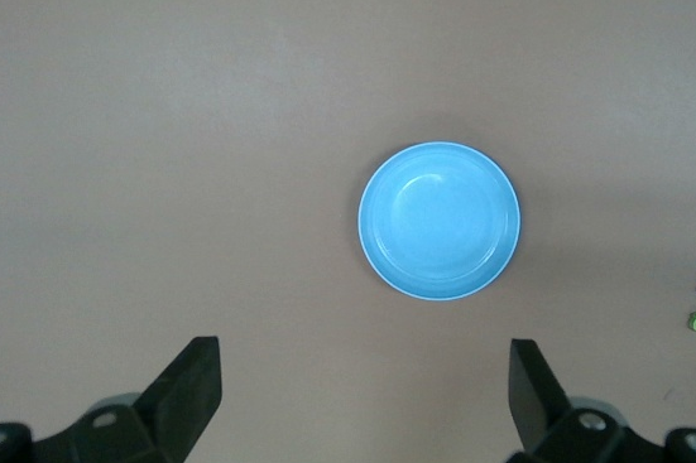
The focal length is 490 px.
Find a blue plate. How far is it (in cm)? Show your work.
Location: (437, 213)
Edges: (359, 220), (519, 220)
Size in the image = 519 - 359 = 160 px
Real size: about 19.8 cm
Depth = focal length * real size / size in the image = 490 * 19.8 / 160 = 60.6 cm
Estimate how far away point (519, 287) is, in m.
0.640
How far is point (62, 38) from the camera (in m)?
0.618
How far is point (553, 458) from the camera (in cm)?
9.0
